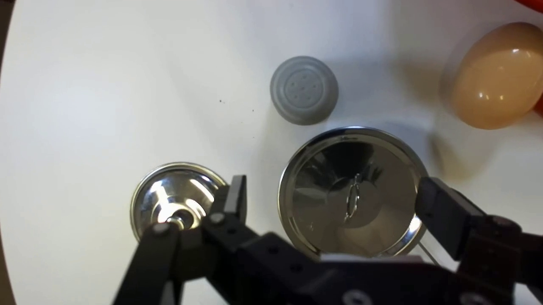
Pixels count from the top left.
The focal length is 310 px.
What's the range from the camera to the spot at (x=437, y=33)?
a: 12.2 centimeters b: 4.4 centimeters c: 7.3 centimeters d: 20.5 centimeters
d
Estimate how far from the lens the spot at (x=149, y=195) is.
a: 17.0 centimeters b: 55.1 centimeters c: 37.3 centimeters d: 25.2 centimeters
d
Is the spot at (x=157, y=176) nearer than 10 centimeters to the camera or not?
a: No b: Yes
a
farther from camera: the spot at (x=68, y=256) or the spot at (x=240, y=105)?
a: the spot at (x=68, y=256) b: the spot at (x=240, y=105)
a
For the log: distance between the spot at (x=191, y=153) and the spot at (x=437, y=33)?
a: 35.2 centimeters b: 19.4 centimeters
b
